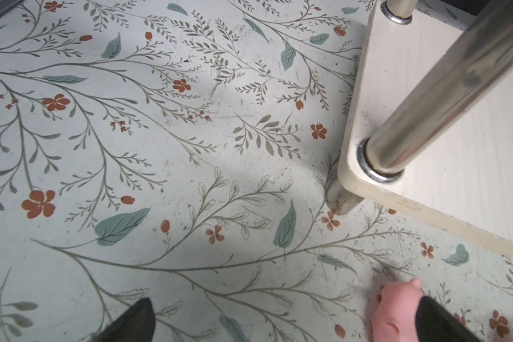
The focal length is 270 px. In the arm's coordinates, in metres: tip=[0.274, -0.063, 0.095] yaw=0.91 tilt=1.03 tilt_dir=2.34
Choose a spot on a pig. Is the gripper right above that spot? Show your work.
Pig: at (395, 333)
Going straight down, the gripper lands at: (252, 323)
Error right in the picture ≈ 0.082 m
Error up in the picture ≈ -0.006 m
Picture right, in the arm's axes = (cos(yaw), sin(yaw)) = (cos(0.91), sin(0.91)) = (0.614, 0.790)
Picture up, in the arm's axes = (-sin(yaw), cos(yaw)) = (-0.790, 0.614)
Move = error right * picture right + error up * picture up = 0.082 * (0.614, 0.790) + (-0.006) * (-0.790, 0.614) = (0.055, 0.061) m
Goal = tip + move = (0.274, -0.063) + (0.055, 0.061) = (0.329, -0.002) m
Distance to move = sqrt(0.055^2 + 0.061^2) = 0.082 m
Lined up (within 0.02 m)? 0.082 >= 0.02, so no
